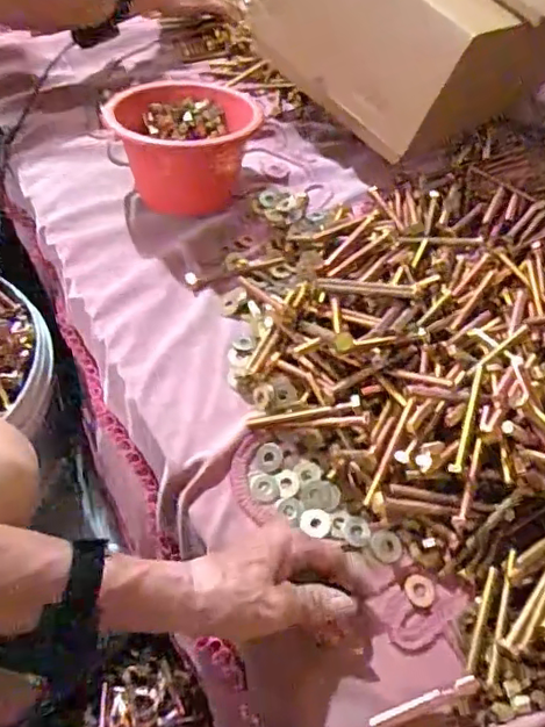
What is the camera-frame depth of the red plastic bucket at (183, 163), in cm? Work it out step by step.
Edge pixels: (101, 119), (264, 119)
Actual size parallel to the image plane ~ 19.2 cm
Size in the image = 264 - 101 = 163 px
Focal length ~ 660 px
Distance = focal length * actual size / size in the image = 660 * 19.2 / 163 = 77.7 cm
